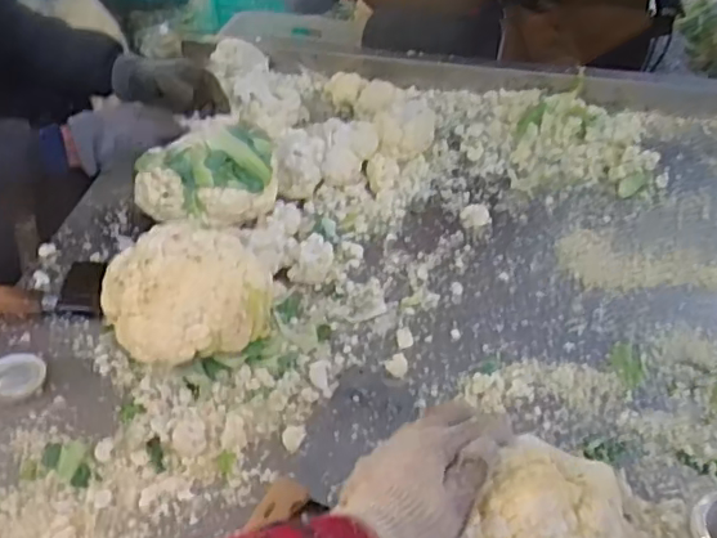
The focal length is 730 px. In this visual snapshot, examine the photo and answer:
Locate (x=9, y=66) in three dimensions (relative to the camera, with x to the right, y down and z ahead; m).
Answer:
(-0.556, -0.323, 1.169)

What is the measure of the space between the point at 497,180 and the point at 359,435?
1.745ft

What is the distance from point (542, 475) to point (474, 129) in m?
0.783

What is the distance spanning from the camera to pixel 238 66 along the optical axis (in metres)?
1.260

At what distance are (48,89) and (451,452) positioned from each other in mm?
958

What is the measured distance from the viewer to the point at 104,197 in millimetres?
1035

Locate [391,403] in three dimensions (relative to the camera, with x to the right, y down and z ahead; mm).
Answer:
(36, 145, 791)

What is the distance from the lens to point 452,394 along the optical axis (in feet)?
2.626

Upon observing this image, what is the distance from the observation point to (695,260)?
3.237 feet

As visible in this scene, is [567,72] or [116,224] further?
[567,72]

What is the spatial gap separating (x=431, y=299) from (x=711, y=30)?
4.655 feet

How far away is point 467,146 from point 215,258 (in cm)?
57.6

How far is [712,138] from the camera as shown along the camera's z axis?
1210mm

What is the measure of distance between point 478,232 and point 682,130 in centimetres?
45.5

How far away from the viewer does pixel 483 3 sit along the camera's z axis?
129.7 cm

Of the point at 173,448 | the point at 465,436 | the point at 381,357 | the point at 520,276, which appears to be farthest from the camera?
the point at 520,276

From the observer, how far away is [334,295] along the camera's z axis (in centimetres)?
91.0

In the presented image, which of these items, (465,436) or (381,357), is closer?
(465,436)

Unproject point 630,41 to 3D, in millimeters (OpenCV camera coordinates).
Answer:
(498, -417, 1344)

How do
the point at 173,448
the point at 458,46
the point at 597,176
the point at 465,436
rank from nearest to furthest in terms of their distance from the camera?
the point at 465,436
the point at 173,448
the point at 597,176
the point at 458,46

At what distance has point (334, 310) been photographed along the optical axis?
0.892 meters

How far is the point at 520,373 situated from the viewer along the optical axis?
0.824 meters

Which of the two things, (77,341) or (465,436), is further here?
(77,341)
